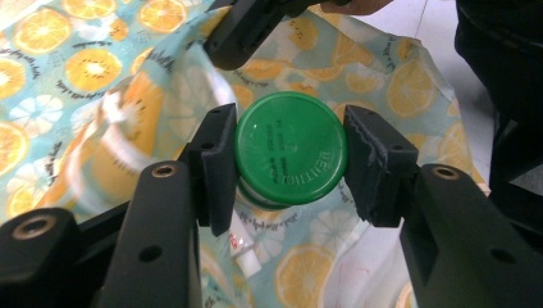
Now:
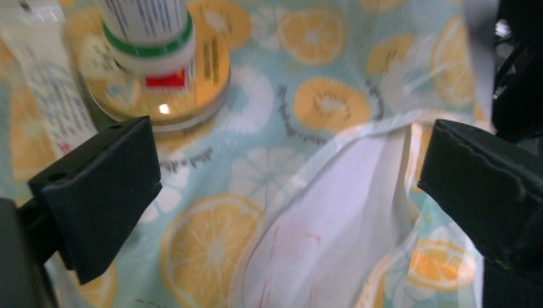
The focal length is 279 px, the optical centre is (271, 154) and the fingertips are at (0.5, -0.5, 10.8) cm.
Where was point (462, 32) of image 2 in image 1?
[459, 133]
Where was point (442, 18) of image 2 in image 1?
[445, 125]
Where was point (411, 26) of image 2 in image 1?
[424, 129]
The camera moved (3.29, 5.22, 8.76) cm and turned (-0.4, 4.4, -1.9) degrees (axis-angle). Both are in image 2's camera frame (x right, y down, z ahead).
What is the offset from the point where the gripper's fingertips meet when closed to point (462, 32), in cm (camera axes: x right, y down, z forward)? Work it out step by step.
In image 1: (459, 133)
Lens distortion: small
Corrected for the turn = (459, 133) rotated by (0.4, -4.4, 1.9) degrees = (430, 138)
Disparity in y = 138 − 32 = 106 px
Pixels from centre = 138 − 154 = -16 px
Depth = (focal length × move down − pixels from centre × move ahead) ÷ disparity = (279 × 5.22 − (-16) × 8.76) ÷ 106 = (1456.38 − (-140.16)) ÷ 106 = 1596.54 ÷ 106 = 15.1 cm
Right of the camera ≈ 10.5 cm
Down from the camera ≈ -6.6 cm
From the fingertips = (right, down, depth) − fingertips = (10.5, -6.6, 15.1) − (0.5, -0.5, 10.8) = (10.0, -6.1, 4.3) cm
Between the fingers? no
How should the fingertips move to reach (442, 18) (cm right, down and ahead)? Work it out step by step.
In image 1: (445, 125)
Lens distortion: small
Corrected for the turn = (445, 125) rotated by (0.4, -4.4, 1.9) degrees = (417, 130)
Disparity in y = 130 − 18 = 112 px
Pixels from centre = 130 − 154 = -24 px
Depth = (focal length × move down − pixels from centre × move ahead) ÷ disparity = (279 × 5.22 − (-24) × 8.76) ÷ 112 = (1456.38 − (-210.24)) ÷ 112 = 1666.62 ÷ 112 = 14.9 cm
Right of the camera = (x − centre x) × depth ÷ focal length = (442 − 271) × 14.9 ÷ 279 = 9.1 cm
Down from the camera = (y − centre y) × depth ÷ focal length = (18 − 154) × 14.9 ÷ 279 = -7.3 cm
From the fingertips = (right, down, depth) − fingertips = (9.1, -7.3, 14.9) − (0.5, -0.5, 10.8) = (8.6, -6.8, 4.1) cm
Between the fingers? no
